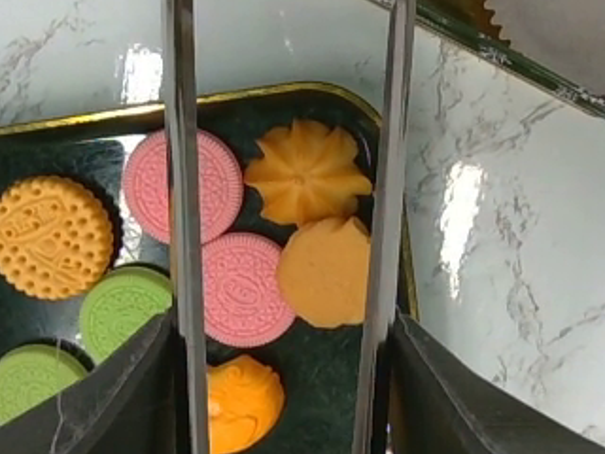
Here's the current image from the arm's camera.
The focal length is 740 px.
the cookies at [50, 235] observed depth	28 cm.
range to pixel [57, 430]	9 cm.
pixel [222, 2] minus pixel [135, 403] depth	16 cm.
camera depth of pixel [494, 226]	27 cm.
depth to pixel [29, 373]	29 cm.
sensor-to-pixel [224, 84] distance	27 cm.
point-to-point distance pixel [222, 2]–pixel [57, 430]	21 cm.
estimated depth of pixel [539, 337]	28 cm.
